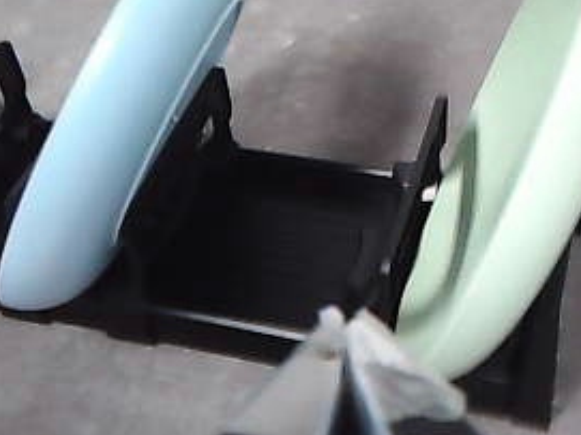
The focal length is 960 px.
the surface at (x=131, y=174) depth value:
35 centimeters
camera-to-surface at (x=579, y=33) distance:
27 centimeters
the surface at (x=245, y=361) z distance from camera:
44 centimeters
measured depth of the surface at (x=436, y=140):
42 centimeters
depth reading for the surface at (x=487, y=431):
40 centimeters
